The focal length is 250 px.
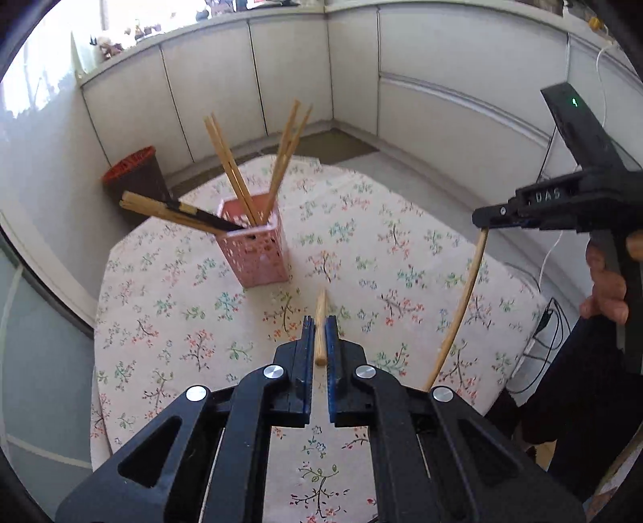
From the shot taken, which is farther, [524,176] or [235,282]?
[524,176]

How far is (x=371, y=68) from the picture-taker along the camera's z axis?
2.667ft

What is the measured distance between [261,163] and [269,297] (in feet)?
1.180

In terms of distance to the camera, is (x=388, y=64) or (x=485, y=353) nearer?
(x=485, y=353)

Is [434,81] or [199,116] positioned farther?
[199,116]

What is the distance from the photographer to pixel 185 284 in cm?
34.0

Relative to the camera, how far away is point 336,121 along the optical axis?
1.281m

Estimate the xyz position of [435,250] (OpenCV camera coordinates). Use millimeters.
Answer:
(172, -19, 347)

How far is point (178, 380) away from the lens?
0.796 ft

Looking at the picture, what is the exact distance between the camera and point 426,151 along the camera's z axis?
2.739ft

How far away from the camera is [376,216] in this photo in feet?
1.328

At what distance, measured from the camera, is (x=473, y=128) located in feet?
1.945

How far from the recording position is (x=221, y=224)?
0.252m

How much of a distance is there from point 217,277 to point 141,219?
2.642 ft

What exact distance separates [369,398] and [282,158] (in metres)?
0.256

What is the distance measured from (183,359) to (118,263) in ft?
0.968

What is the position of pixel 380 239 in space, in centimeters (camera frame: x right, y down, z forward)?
(9.0, -3.7, 37.1)

